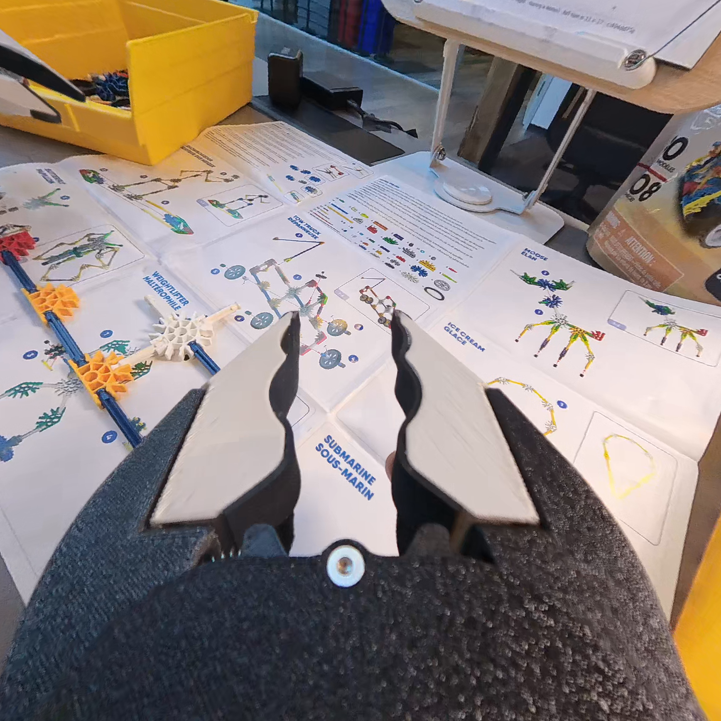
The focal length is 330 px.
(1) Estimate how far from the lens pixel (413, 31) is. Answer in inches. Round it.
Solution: Approx. 182 inches
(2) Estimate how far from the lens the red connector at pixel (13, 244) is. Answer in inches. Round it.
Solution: Approx. 9 inches
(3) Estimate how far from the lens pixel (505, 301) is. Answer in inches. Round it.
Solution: Approx. 12 inches
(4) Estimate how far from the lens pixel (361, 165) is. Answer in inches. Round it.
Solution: Approx. 17 inches
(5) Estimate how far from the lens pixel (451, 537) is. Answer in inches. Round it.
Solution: Approx. 3 inches
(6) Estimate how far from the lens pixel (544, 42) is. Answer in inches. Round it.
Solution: Approx. 10 inches
